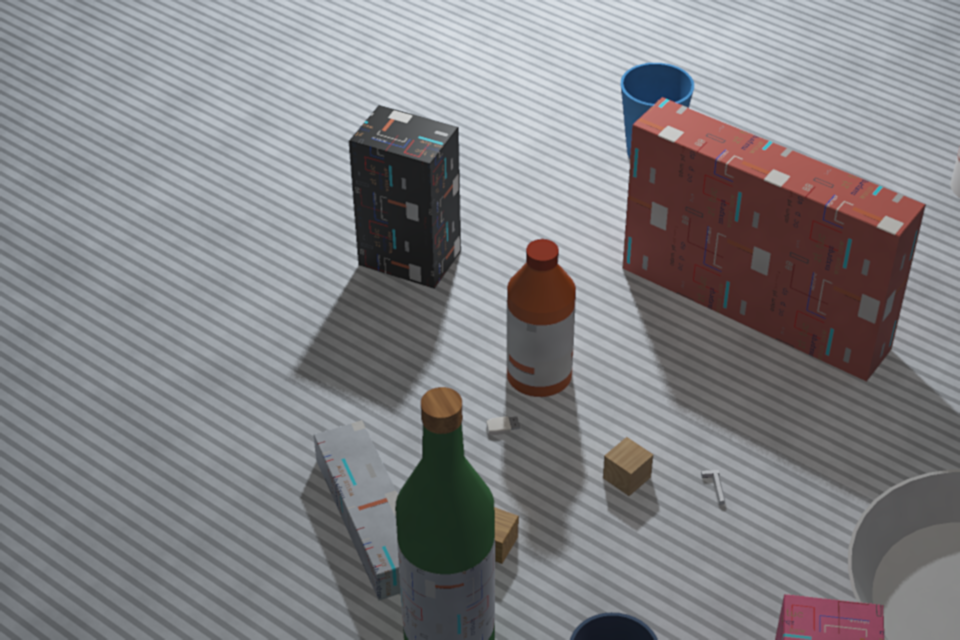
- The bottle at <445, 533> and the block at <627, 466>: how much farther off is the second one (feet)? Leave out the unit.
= 0.9
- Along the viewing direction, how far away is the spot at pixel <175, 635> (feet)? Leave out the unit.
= 4.6
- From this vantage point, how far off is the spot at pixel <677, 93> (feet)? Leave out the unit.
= 6.0
